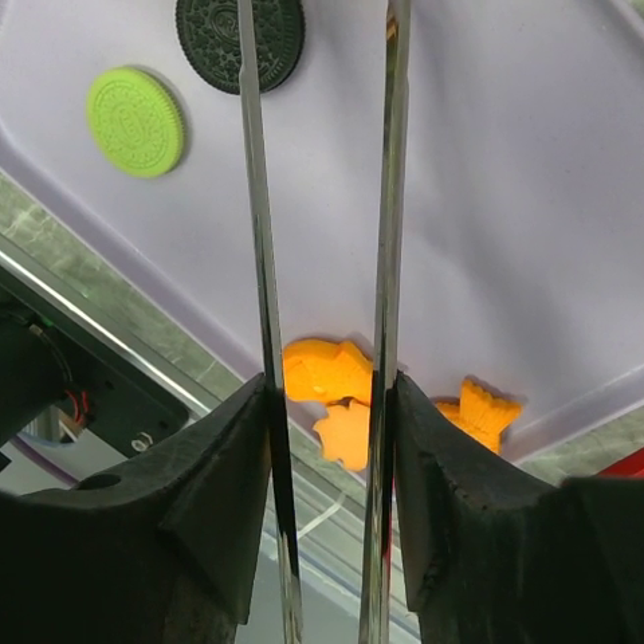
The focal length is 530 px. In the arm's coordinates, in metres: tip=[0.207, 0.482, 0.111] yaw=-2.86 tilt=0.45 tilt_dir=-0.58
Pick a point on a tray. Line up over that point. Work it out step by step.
Tray: at (586, 238)
Going straight down, the gripper lands at: (402, 261)
Gap right in the picture ≈ 0.068 m
Gap up in the picture ≈ 0.018 m
Picture right, in the arm's axes = (cos(yaw), sin(yaw)) = (cos(-2.86), sin(-2.86)) = (-0.961, -0.278)
Picture up, in the arm's axes = (-sin(yaw), cos(yaw)) = (0.278, -0.961)
Move = gap right · picture right + gap up · picture up = 0.068 · (-0.961, -0.278) + 0.018 · (0.278, -0.961) = (-0.060, -0.036) m
Goal = tip + move = (0.207, 0.482) + (-0.060, -0.036) = (0.147, 0.446) m
Distance to move = √((-0.060)² + (-0.036)²) = 0.070 m
Lined up before the move (within 0.02 m)? 0.070 ≥ 0.02, so no
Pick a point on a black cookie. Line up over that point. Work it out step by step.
Black cookie: at (208, 23)
Going straight down, the gripper lands at: (402, 261)
Gap right in the picture ≈ -0.071 m
Gap up in the picture ≈ 0.087 m
Picture right, in the arm's axes = (cos(yaw), sin(yaw)) = (cos(-2.86), sin(-2.86)) = (-0.961, -0.278)
Picture up, in the arm's axes = (-sin(yaw), cos(yaw)) = (0.278, -0.961)
Move = gap right · picture right + gap up · picture up = -0.071 · (-0.961, -0.278) + 0.087 · (0.278, -0.961) = (0.092, -0.064) m
Goal = tip + move = (0.207, 0.482) + (0.092, -0.064) = (0.299, 0.418) m
Distance to move = √(0.092² + (-0.064)²) = 0.112 m
Lined up before the move (within 0.02 m)? 0.112 ≥ 0.02, so no
